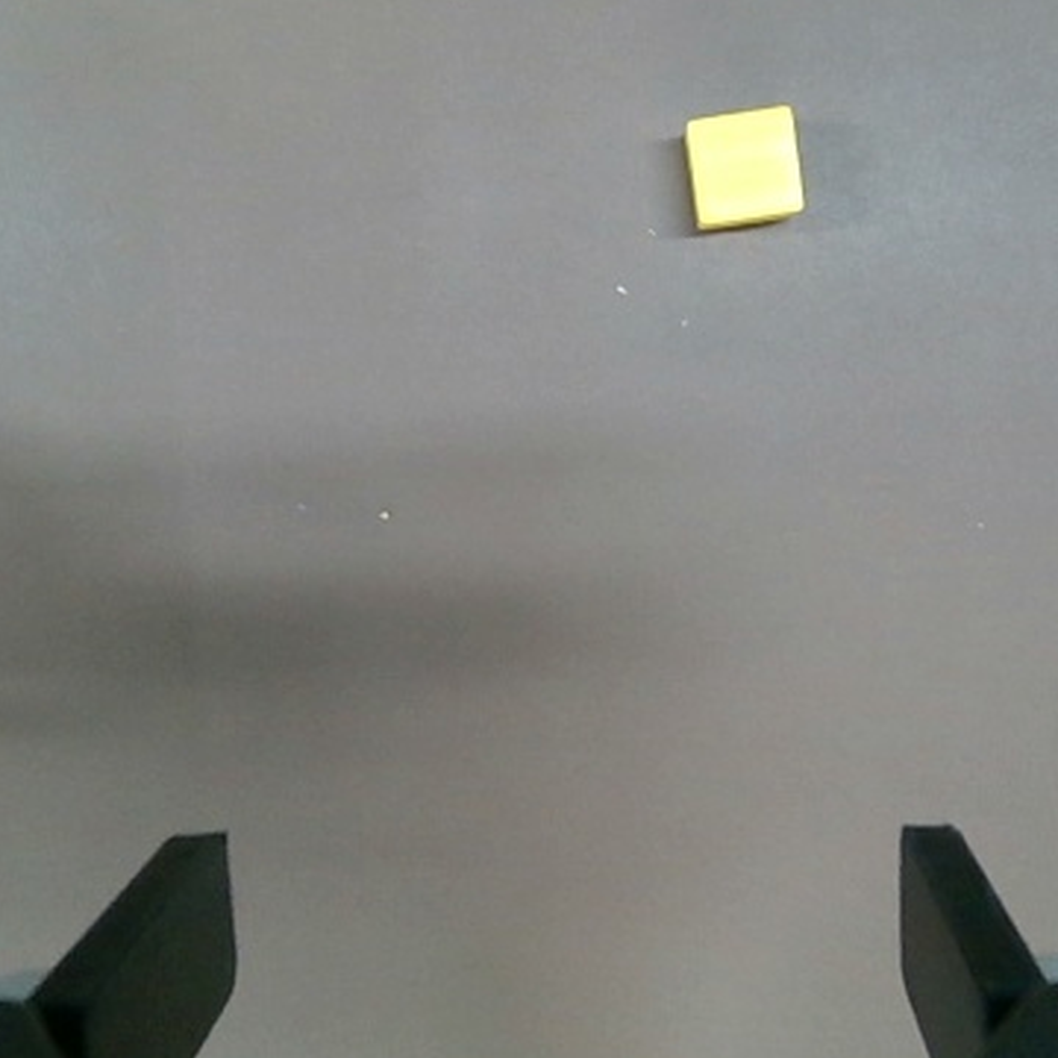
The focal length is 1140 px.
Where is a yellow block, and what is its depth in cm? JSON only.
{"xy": [742, 154], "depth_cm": 53.5}
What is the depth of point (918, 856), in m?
0.151
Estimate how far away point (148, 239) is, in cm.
59.0
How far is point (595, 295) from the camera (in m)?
0.587
